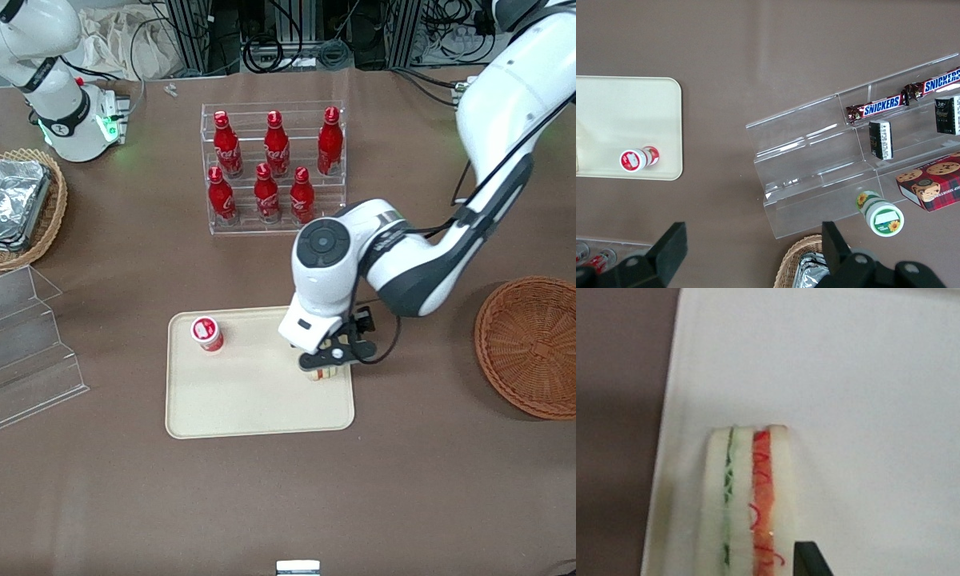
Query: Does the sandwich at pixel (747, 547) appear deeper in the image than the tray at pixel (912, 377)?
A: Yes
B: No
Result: B
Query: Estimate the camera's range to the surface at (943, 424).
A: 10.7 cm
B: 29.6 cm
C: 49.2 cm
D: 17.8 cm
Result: B
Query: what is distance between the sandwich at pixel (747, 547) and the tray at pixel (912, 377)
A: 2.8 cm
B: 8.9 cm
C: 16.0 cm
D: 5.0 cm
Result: C
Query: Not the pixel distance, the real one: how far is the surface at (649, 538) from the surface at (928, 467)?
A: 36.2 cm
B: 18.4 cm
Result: B
